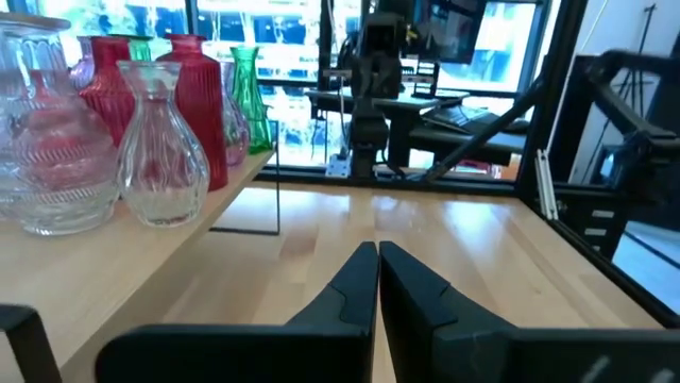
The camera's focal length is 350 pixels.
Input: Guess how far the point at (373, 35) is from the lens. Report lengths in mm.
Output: It's 494 mm away.
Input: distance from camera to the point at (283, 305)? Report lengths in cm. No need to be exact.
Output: It's 39 cm away.
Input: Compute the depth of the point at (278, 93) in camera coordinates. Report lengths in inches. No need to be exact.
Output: Somewhere near 137 in.
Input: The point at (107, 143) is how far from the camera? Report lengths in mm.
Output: Maybe 244 mm.
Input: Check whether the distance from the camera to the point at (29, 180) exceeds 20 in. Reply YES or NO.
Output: NO.
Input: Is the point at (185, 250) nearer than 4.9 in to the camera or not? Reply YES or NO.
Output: NO.
